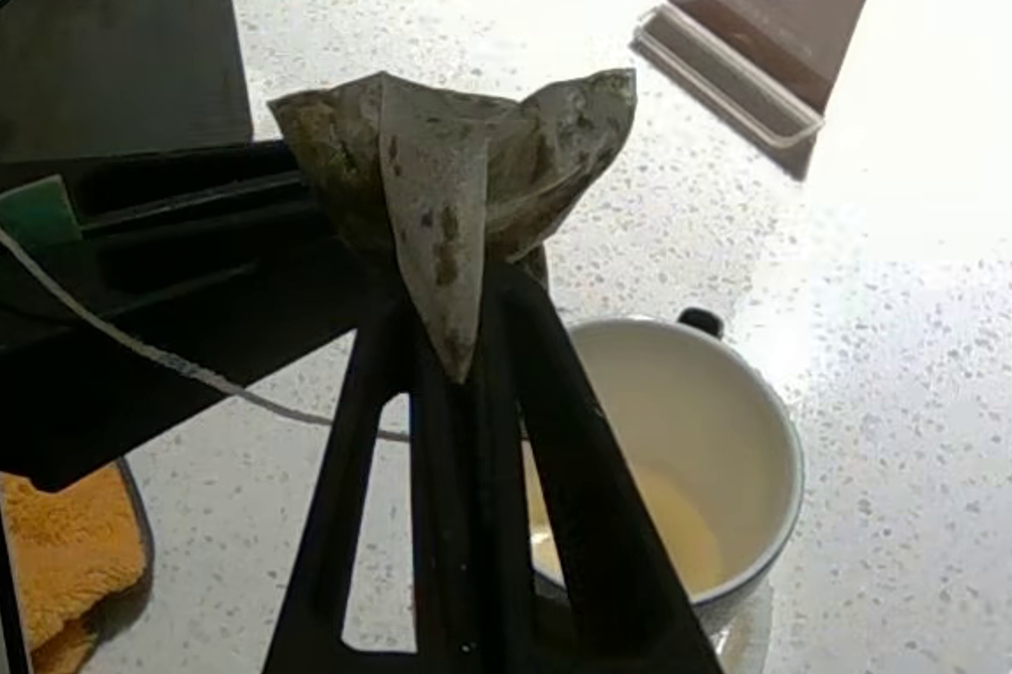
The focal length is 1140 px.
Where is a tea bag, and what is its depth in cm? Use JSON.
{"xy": [448, 175], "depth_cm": 11.1}
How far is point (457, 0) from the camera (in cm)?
56.7
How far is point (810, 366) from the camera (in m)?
0.432
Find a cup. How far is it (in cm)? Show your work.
Pixel: (699, 417)
Endpoints: (652, 319), (767, 573)
Apparent size = sqrt((767 - 652)**2 + (573 - 319)**2) = 279 px
True size ~ 8.1 cm
Distance from the camera = focal length * true size / apparent size = 1140 * 8.1 / 279 = 33.1 cm
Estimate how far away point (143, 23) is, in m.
0.412
